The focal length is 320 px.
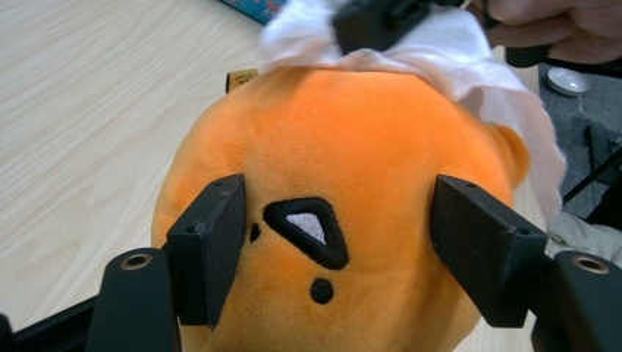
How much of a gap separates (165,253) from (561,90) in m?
1.654

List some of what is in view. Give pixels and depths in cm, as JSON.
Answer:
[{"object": "wipe", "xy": [455, 59], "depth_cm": 11.8}]

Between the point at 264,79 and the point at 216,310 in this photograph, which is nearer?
the point at 216,310

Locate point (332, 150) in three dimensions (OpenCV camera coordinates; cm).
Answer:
(0.7, -0.7, 9.1)

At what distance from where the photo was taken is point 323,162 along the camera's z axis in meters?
0.091

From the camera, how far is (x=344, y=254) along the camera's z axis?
0.294ft

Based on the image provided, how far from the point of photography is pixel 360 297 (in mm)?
89

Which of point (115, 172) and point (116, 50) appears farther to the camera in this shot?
point (116, 50)

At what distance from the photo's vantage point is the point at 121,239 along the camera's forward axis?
0.167 m

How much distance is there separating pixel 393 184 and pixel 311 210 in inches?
0.98

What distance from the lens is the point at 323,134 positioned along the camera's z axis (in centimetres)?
9.2

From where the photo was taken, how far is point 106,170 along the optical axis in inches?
7.62

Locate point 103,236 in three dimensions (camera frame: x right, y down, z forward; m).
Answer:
(-0.109, 0.033, 0.167)

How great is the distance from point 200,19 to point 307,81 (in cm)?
25.0

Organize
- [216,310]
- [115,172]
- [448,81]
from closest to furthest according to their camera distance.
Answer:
1. [216,310]
2. [448,81]
3. [115,172]

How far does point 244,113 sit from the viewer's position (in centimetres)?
9.9

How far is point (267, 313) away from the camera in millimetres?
89
